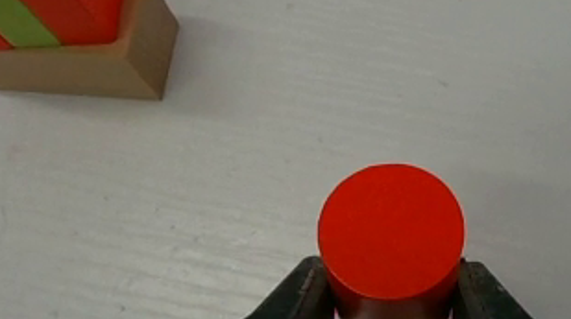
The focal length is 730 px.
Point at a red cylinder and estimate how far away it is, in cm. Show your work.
Pixel: (390, 220)
Endpoints: (328, 267), (457, 267)
Span in pixels = 457 - 328 = 129 px
True span ≈ 2.1 cm
Distance = focal length × true span / span in pixels = 730 × 2.1 / 129 = 11.9 cm
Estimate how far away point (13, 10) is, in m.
0.16
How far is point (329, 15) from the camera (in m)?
0.20
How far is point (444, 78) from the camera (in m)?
0.19
